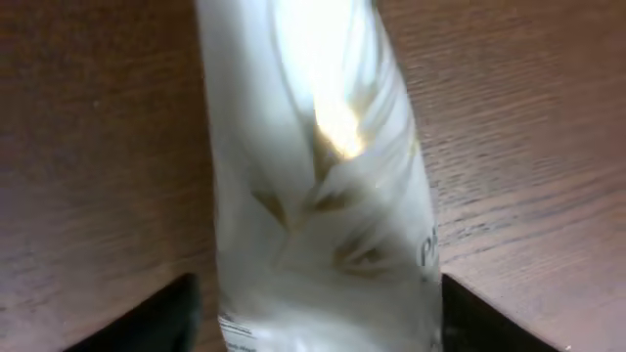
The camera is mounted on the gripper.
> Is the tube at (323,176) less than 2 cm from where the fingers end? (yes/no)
No.
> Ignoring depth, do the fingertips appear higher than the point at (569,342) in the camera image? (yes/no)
Yes.
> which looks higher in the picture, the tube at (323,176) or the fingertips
The tube at (323,176).
